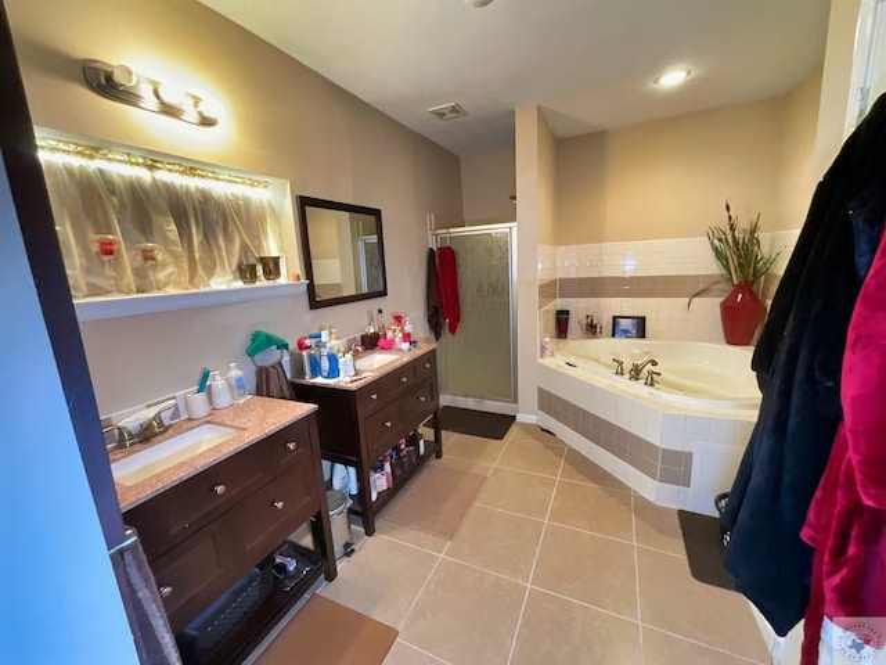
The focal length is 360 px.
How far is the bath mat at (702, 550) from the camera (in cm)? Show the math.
Opposite edges: (679, 510), (733, 589)
True size ≈ 45.8 cm
Apparent size = √((733 − 679)² + (589 − 510)²) = 96 px
Distance = focal length × true size / apparent size = 360 × 45.8 / 96 = 171.8 cm
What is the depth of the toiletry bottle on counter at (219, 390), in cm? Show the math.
Opposite edges: (214, 371), (223, 408)
True size ≈ 16.5 cm
Apparent size = √((223 − 214)² + (408 − 371)²) = 38 px
Distance = focal length × true size / apparent size = 360 × 16.5 / 38 = 156.3 cm
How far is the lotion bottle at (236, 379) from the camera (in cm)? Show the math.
Opposite edges: (230, 363), (242, 399)
True size ≈ 17.0 cm
Apparent size = √((242 − 230)² + (399 − 363)²) = 38 px
Distance = focal length × true size / apparent size = 360 × 17.0 / 38 = 161.1 cm
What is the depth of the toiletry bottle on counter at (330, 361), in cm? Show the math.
Opposite edges: (328, 347), (330, 379)
True size ≈ 16.7 cm
Apparent size = √((330 − 328)² + (379 − 347)²) = 32 px
Distance = focal length × true size / apparent size = 360 × 16.7 / 32 = 187.9 cm
